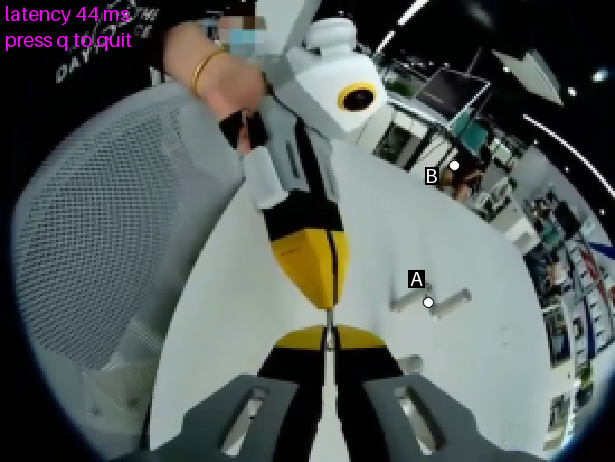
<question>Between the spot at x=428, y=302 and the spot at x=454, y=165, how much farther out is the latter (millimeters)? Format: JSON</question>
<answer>{"answer_mm": 1580}</answer>
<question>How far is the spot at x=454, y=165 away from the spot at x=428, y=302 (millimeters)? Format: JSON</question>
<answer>{"answer_mm": 2261}</answer>
